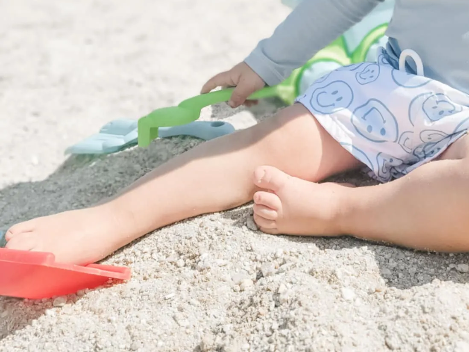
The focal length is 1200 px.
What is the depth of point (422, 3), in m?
0.99
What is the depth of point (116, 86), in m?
1.33
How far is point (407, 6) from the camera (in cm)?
100.1
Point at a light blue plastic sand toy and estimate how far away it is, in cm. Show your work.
Pixel: (128, 136)
Endpoints: (68, 146), (231, 125)
Size in the image = √((231 − 68)² + (146 − 125)²) = 164 px
Actual size ≈ 15.3 cm
Depth = focal length × actual size ÷ size in the image = 1200 × 15.3 ÷ 164 = 112.0 cm
